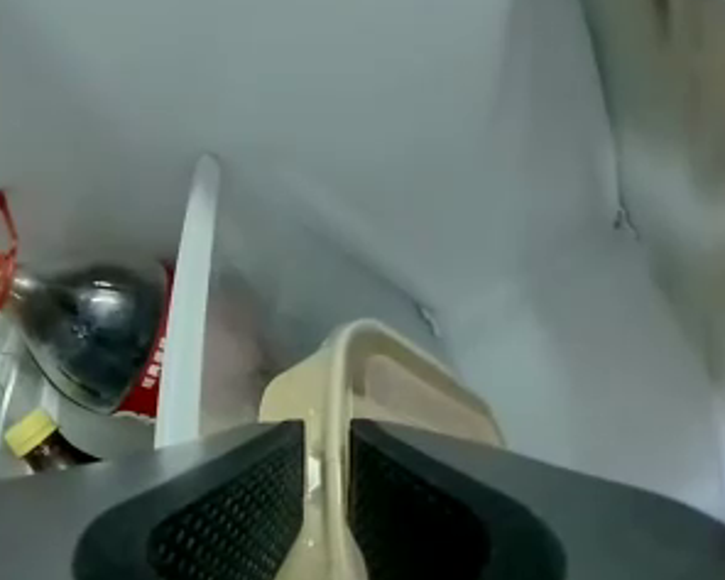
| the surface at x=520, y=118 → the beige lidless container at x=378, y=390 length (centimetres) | 16.4 |
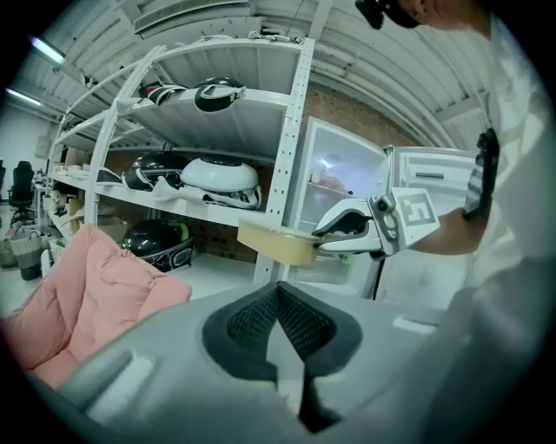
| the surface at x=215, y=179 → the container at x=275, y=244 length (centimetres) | 37.7 |
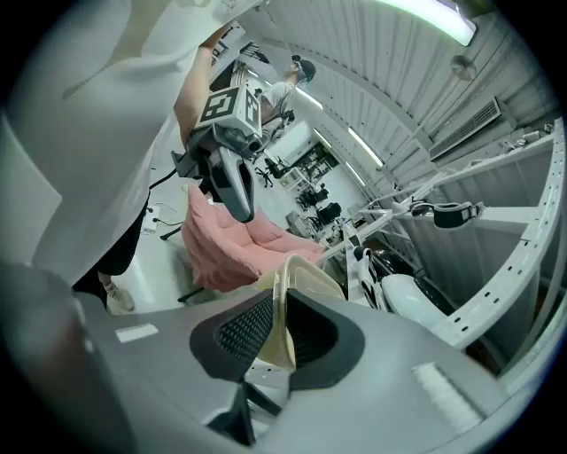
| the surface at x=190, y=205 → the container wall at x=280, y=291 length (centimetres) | 69.2 |
